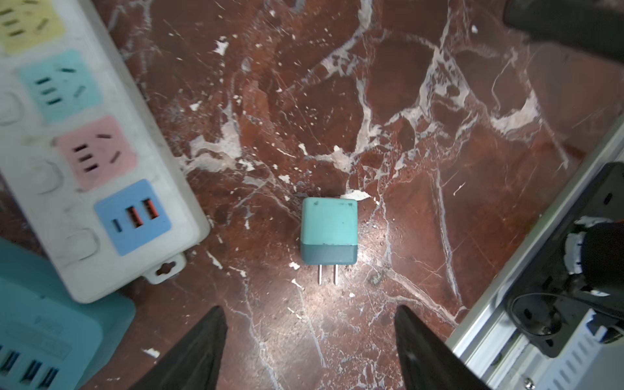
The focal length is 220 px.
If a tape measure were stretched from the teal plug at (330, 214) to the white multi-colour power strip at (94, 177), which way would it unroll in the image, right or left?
left

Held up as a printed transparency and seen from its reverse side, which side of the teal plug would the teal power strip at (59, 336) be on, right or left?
right

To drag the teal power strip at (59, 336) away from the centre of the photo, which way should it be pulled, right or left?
left

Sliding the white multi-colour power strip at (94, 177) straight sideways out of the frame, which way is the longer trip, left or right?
right

